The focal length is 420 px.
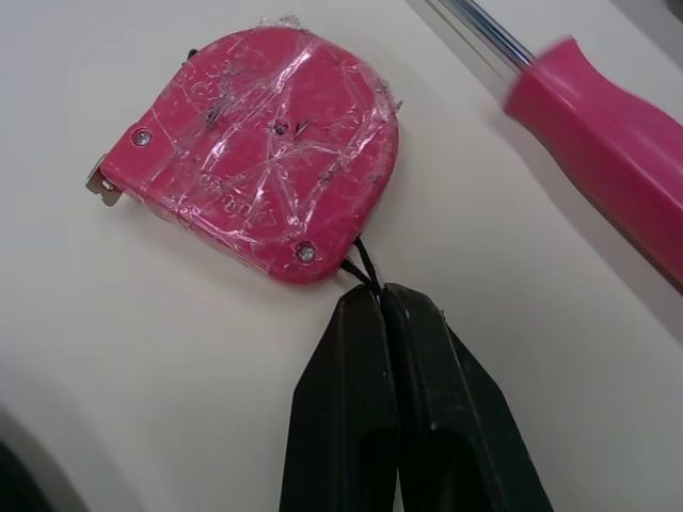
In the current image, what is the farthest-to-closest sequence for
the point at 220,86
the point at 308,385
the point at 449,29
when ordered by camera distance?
the point at 449,29 → the point at 220,86 → the point at 308,385

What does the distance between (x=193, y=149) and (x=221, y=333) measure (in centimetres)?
4.2

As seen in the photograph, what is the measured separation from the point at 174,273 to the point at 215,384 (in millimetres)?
28

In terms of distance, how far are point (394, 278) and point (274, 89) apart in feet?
0.17

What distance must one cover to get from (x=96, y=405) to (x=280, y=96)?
8.2 cm

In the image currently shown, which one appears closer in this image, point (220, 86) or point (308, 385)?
point (308, 385)

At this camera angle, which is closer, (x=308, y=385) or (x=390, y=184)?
(x=308, y=385)

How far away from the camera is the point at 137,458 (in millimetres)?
91

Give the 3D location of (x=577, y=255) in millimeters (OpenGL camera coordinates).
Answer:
(57, 0, -102)

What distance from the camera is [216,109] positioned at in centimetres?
9.2

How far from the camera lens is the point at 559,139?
10.0 cm

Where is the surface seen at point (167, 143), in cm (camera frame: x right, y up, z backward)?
(-3.9, 2.5, -9.0)

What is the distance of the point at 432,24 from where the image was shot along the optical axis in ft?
0.38

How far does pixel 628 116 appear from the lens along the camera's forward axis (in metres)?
0.09

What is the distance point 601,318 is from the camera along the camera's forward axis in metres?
0.10

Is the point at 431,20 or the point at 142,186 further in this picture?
the point at 431,20

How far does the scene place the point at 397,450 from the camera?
0.187ft

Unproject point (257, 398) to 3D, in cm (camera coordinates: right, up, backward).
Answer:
(-1.9, -3.2, -9.3)

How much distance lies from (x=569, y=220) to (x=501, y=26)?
0.188 ft

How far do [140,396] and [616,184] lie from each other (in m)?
0.12

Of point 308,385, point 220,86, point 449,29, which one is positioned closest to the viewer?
point 308,385

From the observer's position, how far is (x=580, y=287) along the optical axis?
100 mm

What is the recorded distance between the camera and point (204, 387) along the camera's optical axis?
0.09 meters
